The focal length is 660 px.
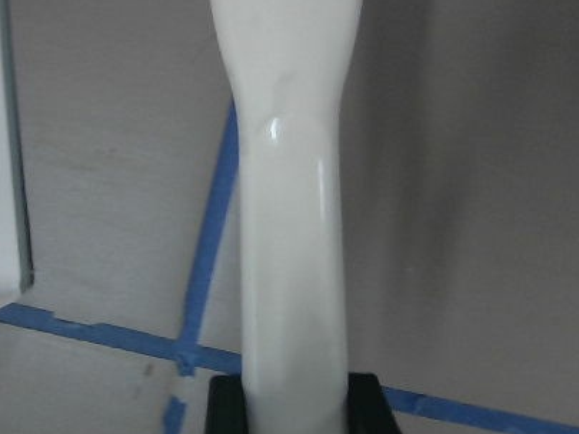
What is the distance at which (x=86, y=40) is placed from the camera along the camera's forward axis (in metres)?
0.282

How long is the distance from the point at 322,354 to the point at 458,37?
0.187 metres

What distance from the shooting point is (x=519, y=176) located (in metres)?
0.302

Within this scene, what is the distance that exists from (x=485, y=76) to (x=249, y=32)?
16.8 centimetres

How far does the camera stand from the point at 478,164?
0.985ft

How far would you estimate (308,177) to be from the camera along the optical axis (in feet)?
0.508

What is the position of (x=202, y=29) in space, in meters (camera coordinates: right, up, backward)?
(-0.038, 0.082, -0.284)

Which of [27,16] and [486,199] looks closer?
[27,16]

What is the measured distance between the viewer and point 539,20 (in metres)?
0.290

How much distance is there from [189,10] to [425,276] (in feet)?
0.520

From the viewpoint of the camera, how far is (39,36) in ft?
0.922

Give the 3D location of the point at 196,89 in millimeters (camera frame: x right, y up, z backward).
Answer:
(-41, 56, -288)

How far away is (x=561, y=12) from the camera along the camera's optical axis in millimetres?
290

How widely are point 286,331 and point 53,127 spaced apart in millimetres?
184

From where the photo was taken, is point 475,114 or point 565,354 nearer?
point 475,114

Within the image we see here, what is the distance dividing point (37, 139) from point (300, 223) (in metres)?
0.182

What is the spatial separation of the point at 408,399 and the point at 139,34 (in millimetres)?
206

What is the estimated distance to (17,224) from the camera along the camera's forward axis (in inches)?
11.67

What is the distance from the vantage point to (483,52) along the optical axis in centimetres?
29.2

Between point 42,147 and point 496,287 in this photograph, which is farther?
point 496,287

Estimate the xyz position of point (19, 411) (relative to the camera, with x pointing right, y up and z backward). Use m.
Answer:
(-0.128, -0.092, -0.312)
